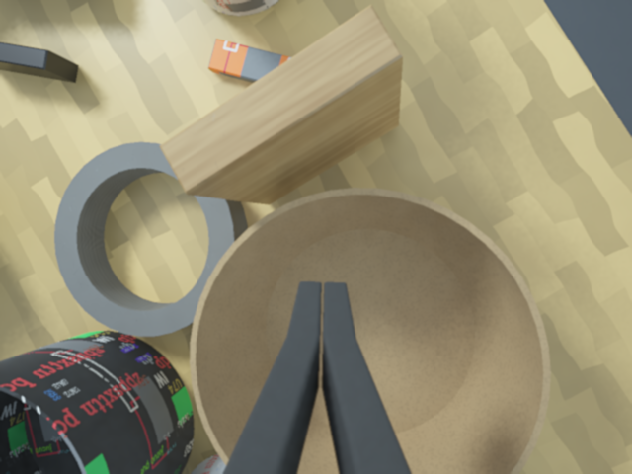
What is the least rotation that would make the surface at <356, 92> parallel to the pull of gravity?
0°.

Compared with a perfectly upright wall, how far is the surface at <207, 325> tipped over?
4°.

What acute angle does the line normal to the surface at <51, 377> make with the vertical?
90°.

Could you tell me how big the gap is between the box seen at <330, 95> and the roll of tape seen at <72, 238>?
1.3 centimeters.

